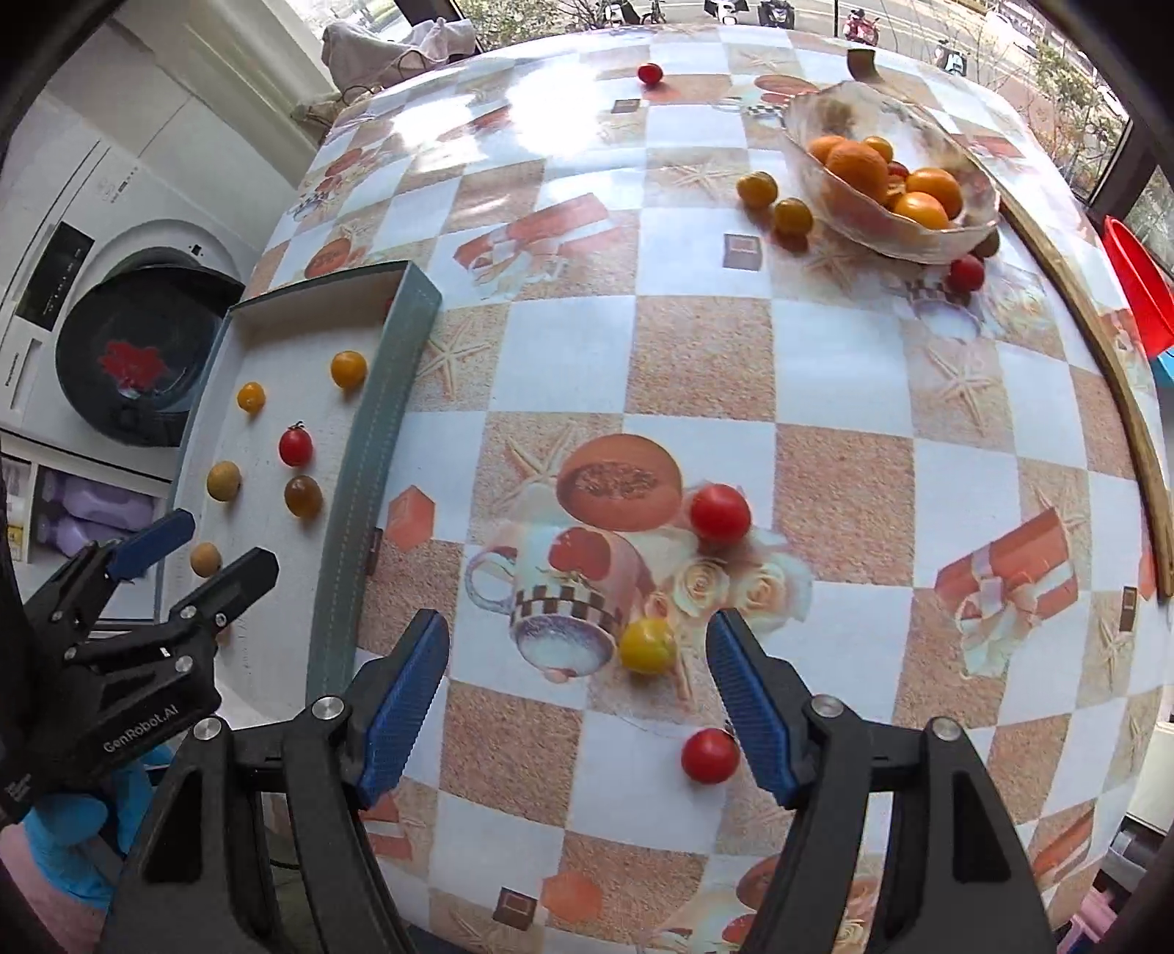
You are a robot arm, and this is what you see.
> The yellow tomato at (648, 644) — how wide is it in reality?
Options: 79 millimetres | 41 millimetres | 22 millimetres | 11 millimetres
22 millimetres
> Along the viewing direction, how far away is the red tomato at (710, 754)?
Options: 142 millimetres | 208 millimetres | 305 millimetres
142 millimetres
> From where the camera stands, is the yellow tomato at (648, 644) or the tray closer?
Options: the tray | the yellow tomato
the yellow tomato
